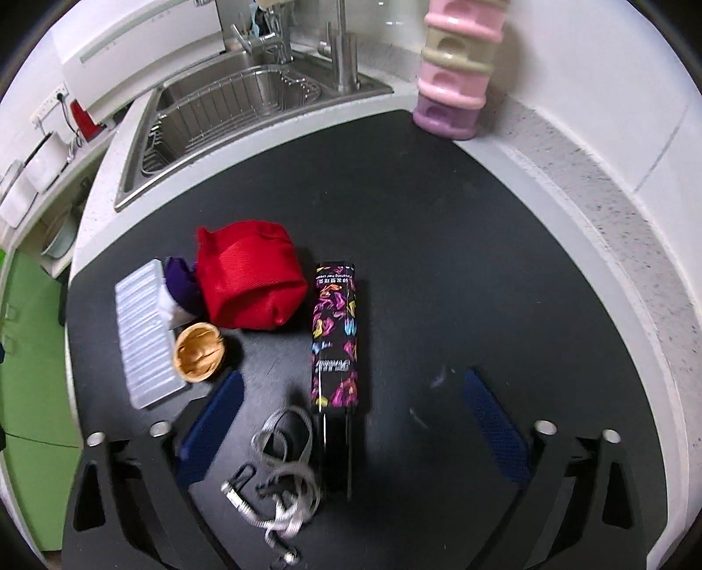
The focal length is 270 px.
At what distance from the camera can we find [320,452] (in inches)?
4.58

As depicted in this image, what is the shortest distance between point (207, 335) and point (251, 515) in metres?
0.112

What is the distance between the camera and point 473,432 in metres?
0.129

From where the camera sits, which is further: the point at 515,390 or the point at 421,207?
the point at 421,207

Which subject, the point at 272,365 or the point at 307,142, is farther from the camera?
the point at 307,142

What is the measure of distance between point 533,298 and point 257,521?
0.755 ft

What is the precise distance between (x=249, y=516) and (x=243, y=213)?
21.6 centimetres

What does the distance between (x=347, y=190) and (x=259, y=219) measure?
73 mm

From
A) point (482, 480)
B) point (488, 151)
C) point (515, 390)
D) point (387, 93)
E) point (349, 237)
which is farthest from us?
point (387, 93)

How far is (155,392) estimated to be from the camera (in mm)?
135

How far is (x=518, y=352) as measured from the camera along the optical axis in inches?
5.79

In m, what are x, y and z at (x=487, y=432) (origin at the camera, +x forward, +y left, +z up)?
(0.084, -0.050, -0.051)

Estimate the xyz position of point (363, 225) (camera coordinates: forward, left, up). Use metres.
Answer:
(0.189, -0.007, 0.052)

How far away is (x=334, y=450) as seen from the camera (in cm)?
11.6

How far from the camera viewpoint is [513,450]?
0.064m

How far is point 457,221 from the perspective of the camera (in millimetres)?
190

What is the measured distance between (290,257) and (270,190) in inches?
4.33

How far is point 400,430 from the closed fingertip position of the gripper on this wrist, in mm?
43

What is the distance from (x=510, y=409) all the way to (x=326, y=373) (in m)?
0.083

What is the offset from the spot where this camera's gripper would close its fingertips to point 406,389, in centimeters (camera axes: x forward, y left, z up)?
(1.2, -2.8, -1.4)

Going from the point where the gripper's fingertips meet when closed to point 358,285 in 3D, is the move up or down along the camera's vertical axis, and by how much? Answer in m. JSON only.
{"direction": "up", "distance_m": 0.044}

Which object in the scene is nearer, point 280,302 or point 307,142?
point 280,302

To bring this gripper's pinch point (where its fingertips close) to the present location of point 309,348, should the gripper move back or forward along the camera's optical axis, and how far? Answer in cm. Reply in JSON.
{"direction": "forward", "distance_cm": 2.4}

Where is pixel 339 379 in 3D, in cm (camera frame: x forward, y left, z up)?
(12.4, 0.7, -3.8)

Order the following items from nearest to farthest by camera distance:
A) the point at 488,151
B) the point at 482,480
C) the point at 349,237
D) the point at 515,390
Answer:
the point at 482,480
the point at 515,390
the point at 349,237
the point at 488,151

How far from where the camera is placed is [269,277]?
0.396ft

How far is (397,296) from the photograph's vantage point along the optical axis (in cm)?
16.5
